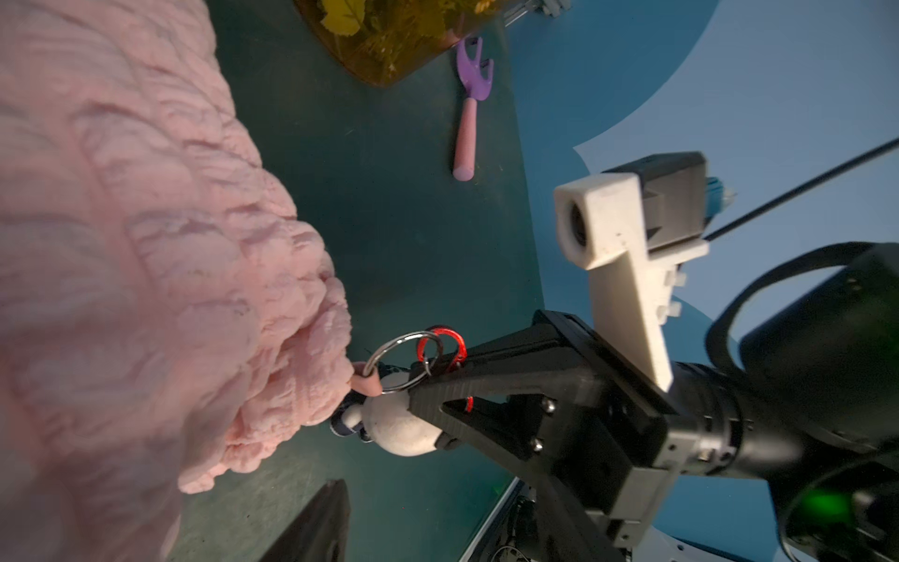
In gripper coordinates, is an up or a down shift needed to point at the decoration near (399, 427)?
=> down
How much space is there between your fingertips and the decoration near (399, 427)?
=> 64 millimetres
